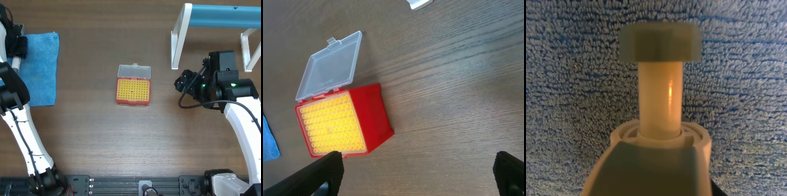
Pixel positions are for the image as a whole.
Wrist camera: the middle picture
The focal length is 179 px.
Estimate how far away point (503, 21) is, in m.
0.182
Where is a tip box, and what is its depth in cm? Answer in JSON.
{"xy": [338, 125], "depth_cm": 23.7}
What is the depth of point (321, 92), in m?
0.240
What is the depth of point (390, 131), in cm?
26.7
